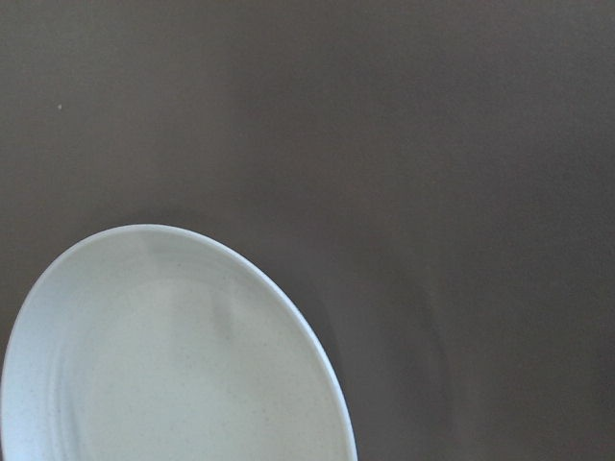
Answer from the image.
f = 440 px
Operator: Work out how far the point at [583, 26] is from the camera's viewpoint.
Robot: 156 mm
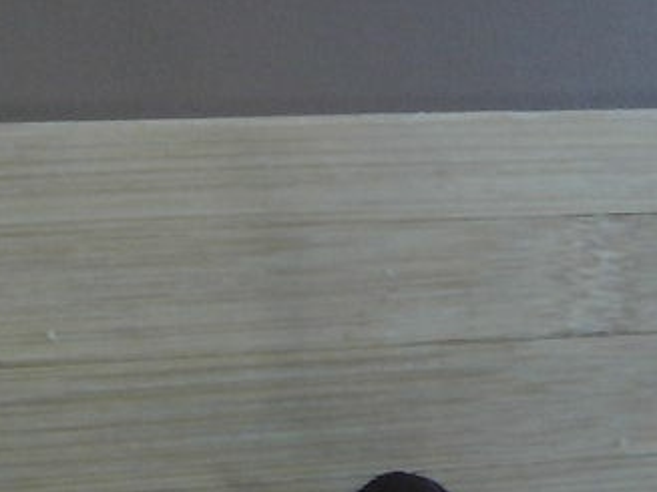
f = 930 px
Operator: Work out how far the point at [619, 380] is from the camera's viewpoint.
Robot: 176 mm
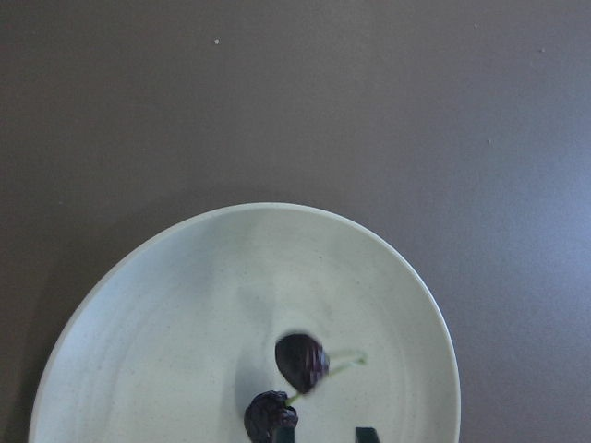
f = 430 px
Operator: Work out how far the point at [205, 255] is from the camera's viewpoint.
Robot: 206 mm
